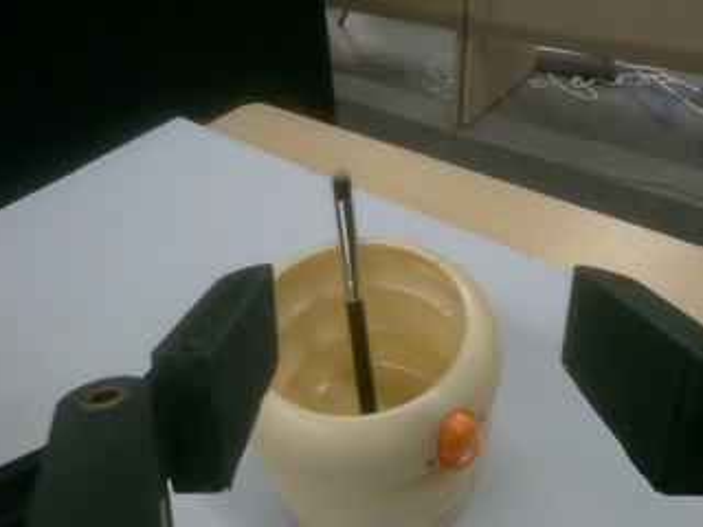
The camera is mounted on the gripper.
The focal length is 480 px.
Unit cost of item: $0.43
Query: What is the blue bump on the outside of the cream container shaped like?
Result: The bump on the cream container is orange, not blue, and it is rounded like a small beak or nose.
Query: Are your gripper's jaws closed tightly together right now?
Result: No, your gripper's jaws are spread apart.
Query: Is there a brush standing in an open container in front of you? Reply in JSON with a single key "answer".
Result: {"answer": "yes"}
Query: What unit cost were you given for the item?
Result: $0.43
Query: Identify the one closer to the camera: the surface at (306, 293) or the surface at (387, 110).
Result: The surface at (306, 293).
